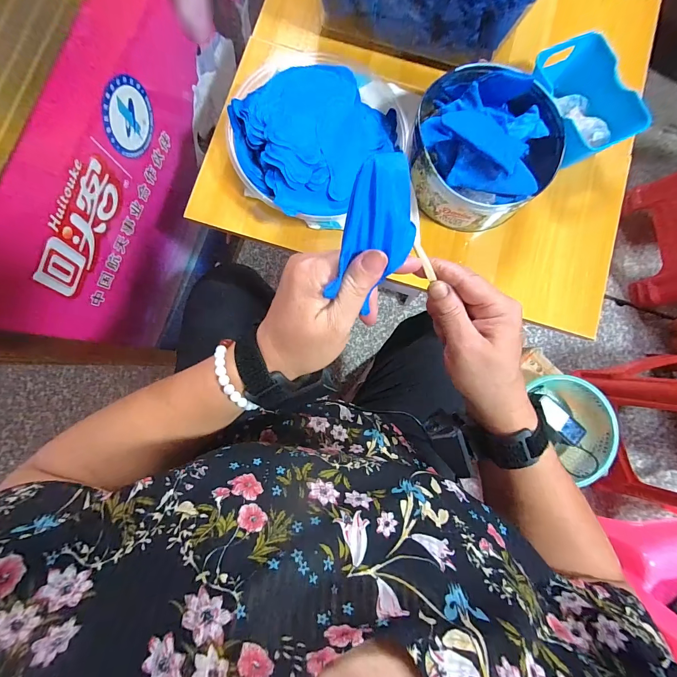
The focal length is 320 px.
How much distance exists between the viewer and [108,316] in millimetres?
495

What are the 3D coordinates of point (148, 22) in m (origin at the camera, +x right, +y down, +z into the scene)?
(-0.270, -0.449, 0.461)

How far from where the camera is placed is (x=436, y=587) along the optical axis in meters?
0.19

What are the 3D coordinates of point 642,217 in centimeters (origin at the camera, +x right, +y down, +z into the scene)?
(87.5, -35.0, 93.6)

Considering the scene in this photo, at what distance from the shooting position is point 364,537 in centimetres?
20.1

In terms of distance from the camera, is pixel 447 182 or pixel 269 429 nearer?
pixel 269 429

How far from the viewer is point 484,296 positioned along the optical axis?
0.818 ft

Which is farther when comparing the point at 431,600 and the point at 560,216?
the point at 560,216

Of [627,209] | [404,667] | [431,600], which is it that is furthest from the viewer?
[627,209]

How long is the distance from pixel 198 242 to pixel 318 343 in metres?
0.57

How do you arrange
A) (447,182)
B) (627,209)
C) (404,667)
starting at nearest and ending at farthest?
(404,667) → (447,182) → (627,209)

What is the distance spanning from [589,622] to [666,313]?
1.15 metres

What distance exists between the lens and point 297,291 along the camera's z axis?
21.8 centimetres

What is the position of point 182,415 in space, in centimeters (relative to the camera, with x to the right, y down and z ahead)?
(-12.2, 6.0, 25.5)

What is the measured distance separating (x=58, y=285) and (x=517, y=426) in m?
0.52

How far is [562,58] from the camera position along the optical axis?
1.470 ft

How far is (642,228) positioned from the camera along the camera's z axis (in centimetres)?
94.0

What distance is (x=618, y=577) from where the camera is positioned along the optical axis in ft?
0.92

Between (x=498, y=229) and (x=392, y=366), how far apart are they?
253 millimetres

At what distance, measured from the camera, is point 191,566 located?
6.29 inches

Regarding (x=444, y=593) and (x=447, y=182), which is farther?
(x=447, y=182)

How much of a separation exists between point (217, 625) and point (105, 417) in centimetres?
17.6

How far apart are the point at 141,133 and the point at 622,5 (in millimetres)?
758
